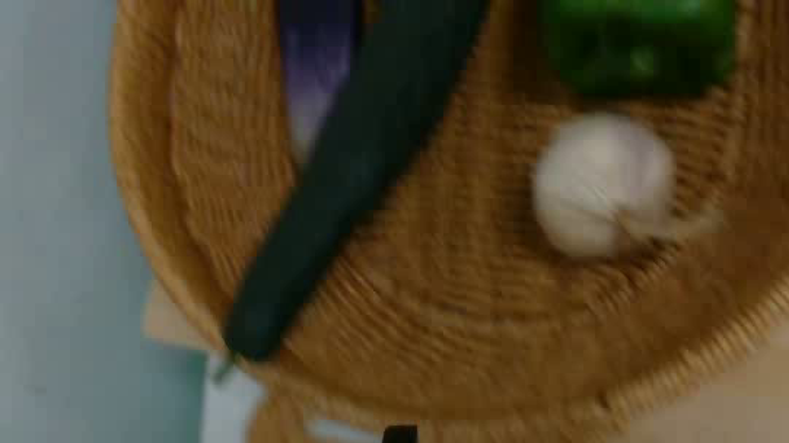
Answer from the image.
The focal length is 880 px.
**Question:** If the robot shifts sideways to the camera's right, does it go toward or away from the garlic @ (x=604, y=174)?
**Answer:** toward

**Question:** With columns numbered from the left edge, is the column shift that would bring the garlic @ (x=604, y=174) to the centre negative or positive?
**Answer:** negative

